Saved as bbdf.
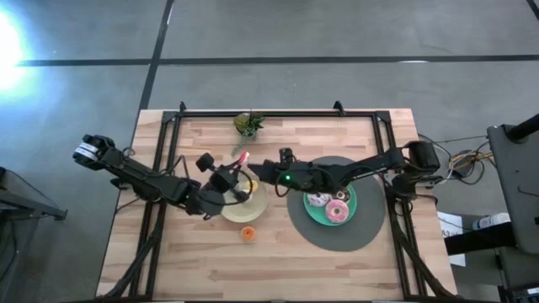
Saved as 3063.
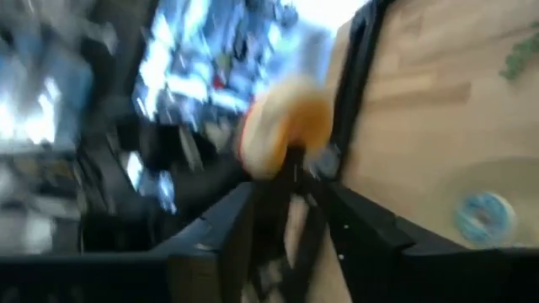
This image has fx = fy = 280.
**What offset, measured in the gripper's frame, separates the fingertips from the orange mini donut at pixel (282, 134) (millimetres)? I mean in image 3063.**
Left: 4 mm, up: 17 mm, forward: 27 mm.

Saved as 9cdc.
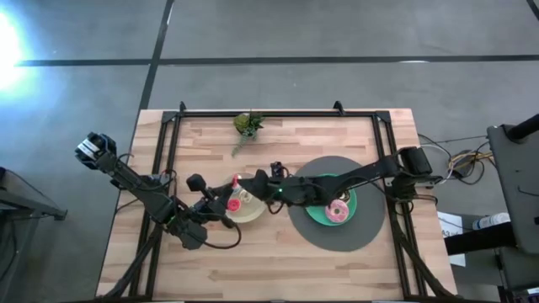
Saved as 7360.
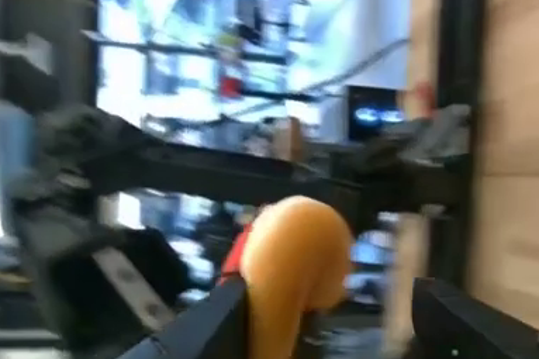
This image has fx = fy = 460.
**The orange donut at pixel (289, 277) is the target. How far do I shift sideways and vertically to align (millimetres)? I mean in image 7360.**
Left: 12 mm, up: 7 mm.

